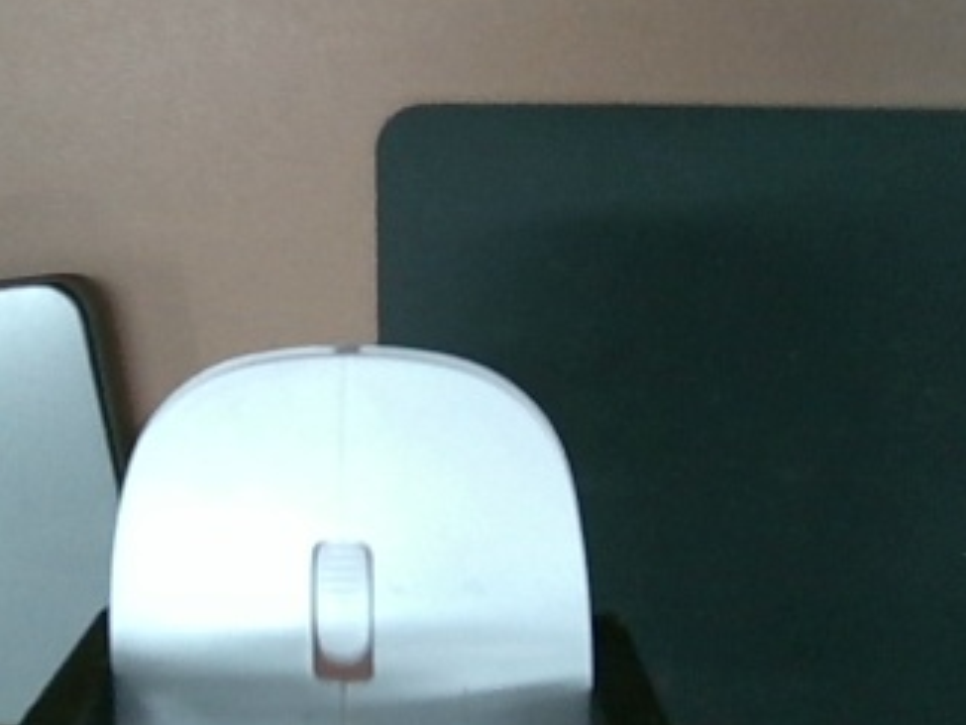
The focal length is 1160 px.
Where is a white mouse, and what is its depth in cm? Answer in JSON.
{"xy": [352, 652], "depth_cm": 13.2}
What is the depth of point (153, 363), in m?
0.286
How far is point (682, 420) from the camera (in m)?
0.276
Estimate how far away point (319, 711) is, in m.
0.132
